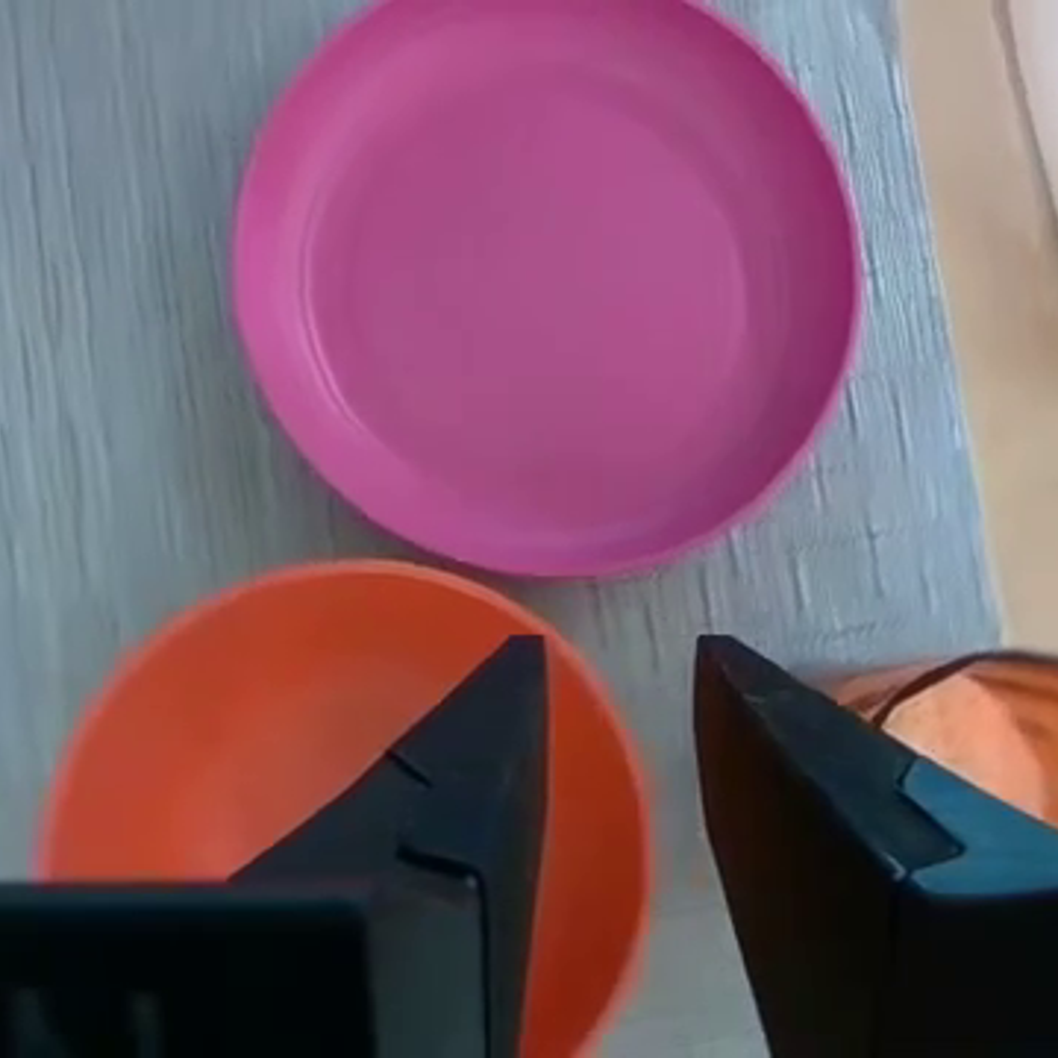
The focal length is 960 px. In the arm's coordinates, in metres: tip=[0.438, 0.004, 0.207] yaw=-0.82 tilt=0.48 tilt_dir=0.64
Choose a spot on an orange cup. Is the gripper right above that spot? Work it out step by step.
Orange cup: pixel (1015, 733)
Spot straight below the gripper: (550, 666)
Gap right in the image ≈ 0.122 m
Gap up in the image ≈ -0.016 m
Image right, in the arm's axes = (cos(yaw), sin(yaw)) = (cos(-0.82), sin(-0.82)) = (0.682, -0.731)
Image up, in the arm's axes = (-sin(yaw), cos(yaw)) = (0.731, 0.682)
Move = gap right · image right + gap up · image up = 0.122 · (0.682, -0.731) + (-0.016) · (0.731, 0.682) = (0.072, -0.100) m
Target = tip + move = (0.438, 0.004) + (0.072, -0.100) = (0.510, -0.096) m
Distance to move = √(0.072² + (-0.100)²) = 0.123 m
Lined up (within 0.02 m)? 0.123 ≥ 0.02, so no
